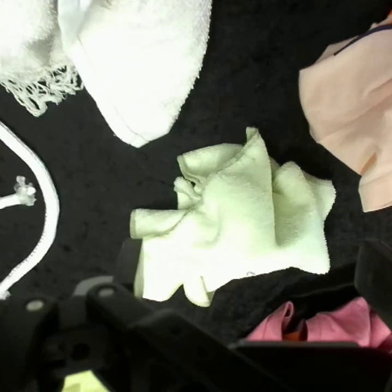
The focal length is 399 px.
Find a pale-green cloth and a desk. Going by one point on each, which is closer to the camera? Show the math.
Pale-green cloth: at (240, 218), depth: about 32.9 cm
Desk: at (93, 180), depth: about 41.8 cm
Depths: 32.9 < 41.8
Answer: pale-green cloth
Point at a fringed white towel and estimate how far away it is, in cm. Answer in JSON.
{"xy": [153, 71], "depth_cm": 31.8}
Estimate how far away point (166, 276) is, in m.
0.405
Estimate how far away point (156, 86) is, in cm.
32.6
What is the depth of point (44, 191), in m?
0.424
